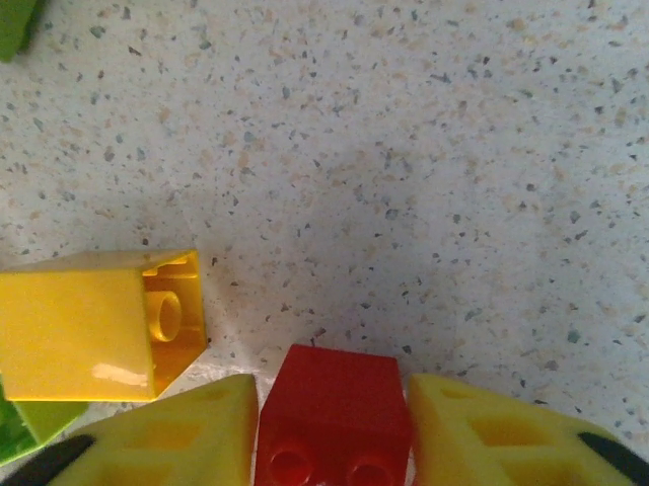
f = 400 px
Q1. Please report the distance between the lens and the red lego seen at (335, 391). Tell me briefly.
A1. Looks like 9.2 centimetres.

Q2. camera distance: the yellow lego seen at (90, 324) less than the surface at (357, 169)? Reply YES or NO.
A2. YES

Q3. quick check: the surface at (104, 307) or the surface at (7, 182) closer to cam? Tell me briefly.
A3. Pretty sure it's the surface at (104, 307).

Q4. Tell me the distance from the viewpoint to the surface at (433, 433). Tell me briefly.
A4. About 7.3 centimetres.

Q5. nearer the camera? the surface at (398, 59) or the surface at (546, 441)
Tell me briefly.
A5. Going with the surface at (546, 441).

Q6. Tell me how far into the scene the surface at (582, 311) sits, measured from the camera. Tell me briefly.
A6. Maybe 11.0 centimetres.

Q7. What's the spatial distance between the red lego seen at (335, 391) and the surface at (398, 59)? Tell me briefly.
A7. Around 8.7 centimetres, point to point.

